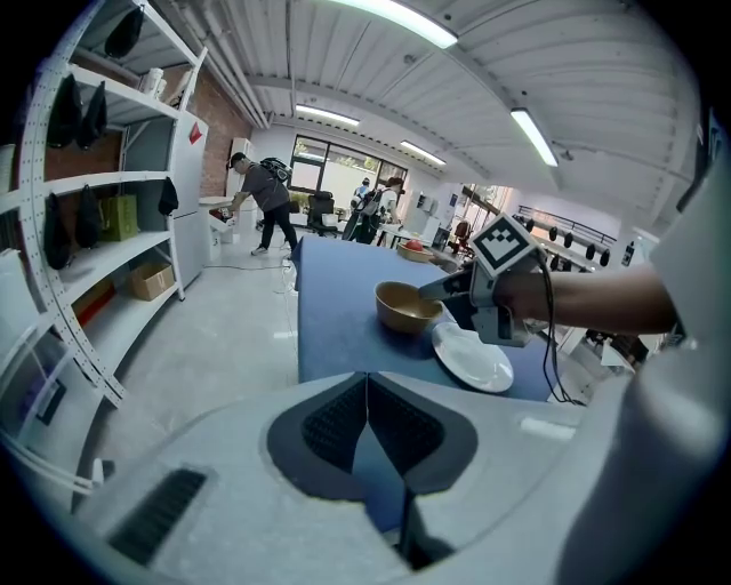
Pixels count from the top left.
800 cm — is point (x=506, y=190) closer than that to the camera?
yep
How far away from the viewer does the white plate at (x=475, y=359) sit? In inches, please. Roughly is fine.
9 in
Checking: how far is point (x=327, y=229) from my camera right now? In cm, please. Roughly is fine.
314 cm
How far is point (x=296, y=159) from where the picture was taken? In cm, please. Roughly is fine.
382 cm
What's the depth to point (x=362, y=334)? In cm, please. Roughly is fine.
24 cm
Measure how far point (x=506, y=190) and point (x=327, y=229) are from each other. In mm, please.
6283 mm
